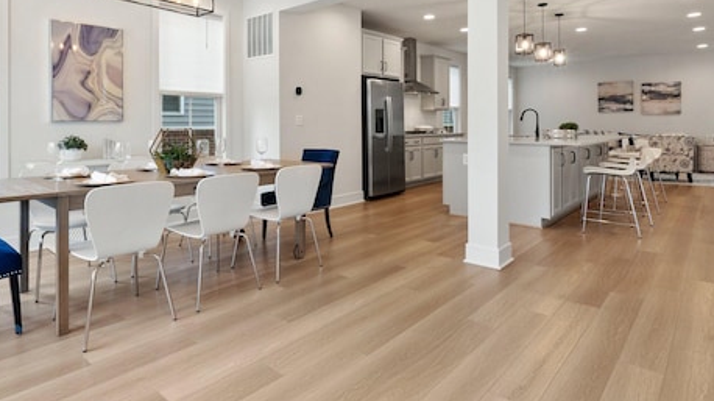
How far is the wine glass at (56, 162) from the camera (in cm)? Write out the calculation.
Edge pixels: (54, 141), (58, 179)
True size ≈ 34.7 cm
Size in the image = √((58 − 54)² + (179 − 141)²) = 38 px
Focal length ≈ 440 px
Distance = focal length × true size / size in the image = 440 × 34.7 / 38 = 401.8 cm
